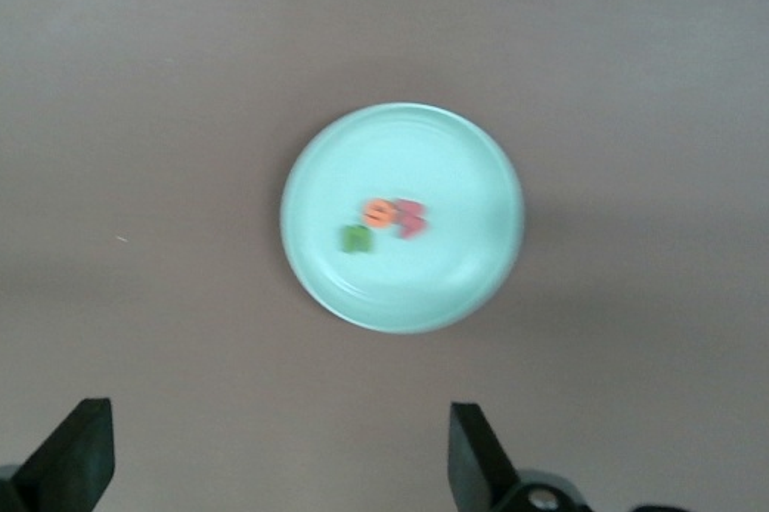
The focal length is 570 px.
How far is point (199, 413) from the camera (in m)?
0.549
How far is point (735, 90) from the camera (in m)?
0.478
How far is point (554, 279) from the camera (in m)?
0.517
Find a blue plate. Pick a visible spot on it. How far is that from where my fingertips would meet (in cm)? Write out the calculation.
Where the fingertips would meet: at (286, 415), depth ≈ 16.4 cm
Blue plate: at (403, 204), depth ≈ 49.5 cm
Ahead = object depth - fingertip depth = 49.5 - 16.4 = 33.1 cm
Right of the fingertips ≈ 8.0 cm
Down from the fingertips ≈ -6.2 cm
Distance = sqrt(ahead^2 + right^2 + down^2) = sqrt(33.1^2 + 8.0^2 + (-6.2)^2) = 34.6 cm
